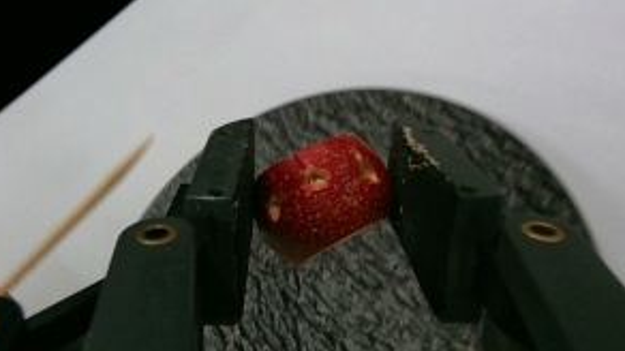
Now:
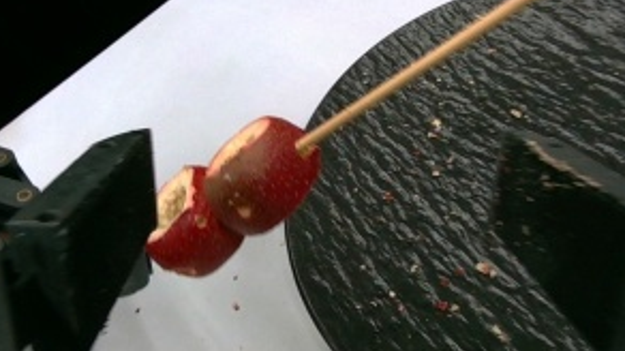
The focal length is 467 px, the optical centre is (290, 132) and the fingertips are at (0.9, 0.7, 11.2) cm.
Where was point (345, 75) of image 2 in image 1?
[177, 176]
